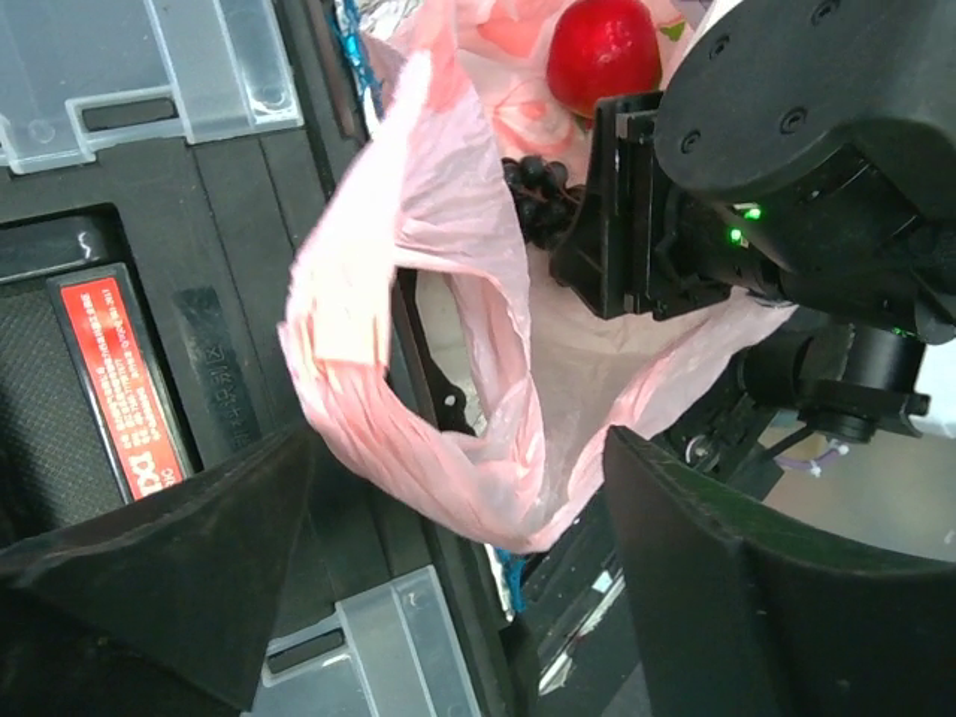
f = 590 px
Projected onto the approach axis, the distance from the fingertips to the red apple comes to 30.2 cm.
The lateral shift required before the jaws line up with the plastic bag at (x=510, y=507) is 1.5 cm to the right.
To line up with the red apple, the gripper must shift right.
